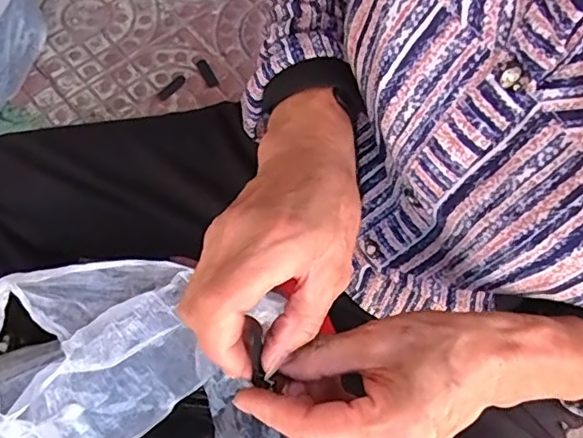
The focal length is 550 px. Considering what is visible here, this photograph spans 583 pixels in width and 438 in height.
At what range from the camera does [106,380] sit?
425 mm

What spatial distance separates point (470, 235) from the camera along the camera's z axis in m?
0.260

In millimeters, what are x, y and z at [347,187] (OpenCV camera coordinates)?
(27, -15, 269)

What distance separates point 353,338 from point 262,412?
55mm

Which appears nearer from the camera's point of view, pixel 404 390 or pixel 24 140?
pixel 404 390

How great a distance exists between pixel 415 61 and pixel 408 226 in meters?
0.120

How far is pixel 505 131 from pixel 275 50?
0.492ft

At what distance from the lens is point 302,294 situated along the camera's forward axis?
25.7 cm

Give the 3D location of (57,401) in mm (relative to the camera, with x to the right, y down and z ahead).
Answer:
(-170, 133, 398)

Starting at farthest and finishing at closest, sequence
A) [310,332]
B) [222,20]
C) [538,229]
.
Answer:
[222,20] > [310,332] > [538,229]

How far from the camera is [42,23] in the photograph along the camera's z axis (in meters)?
0.967

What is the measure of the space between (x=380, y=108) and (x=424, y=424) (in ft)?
0.482

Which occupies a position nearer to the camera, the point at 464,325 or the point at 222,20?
the point at 464,325

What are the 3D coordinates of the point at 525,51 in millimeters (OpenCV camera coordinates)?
(91, -65, 212)

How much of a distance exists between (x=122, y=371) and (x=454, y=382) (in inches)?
11.13

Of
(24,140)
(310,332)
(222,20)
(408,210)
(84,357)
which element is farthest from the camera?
(222,20)

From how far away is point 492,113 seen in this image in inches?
9.13

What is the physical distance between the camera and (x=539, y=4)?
20.4cm

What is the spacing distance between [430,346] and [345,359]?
0.132 ft

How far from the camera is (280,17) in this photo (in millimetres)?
339

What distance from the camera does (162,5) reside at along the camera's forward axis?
1.015 m

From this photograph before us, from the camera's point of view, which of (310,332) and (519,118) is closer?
(519,118)

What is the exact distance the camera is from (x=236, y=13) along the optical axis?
3.355 feet
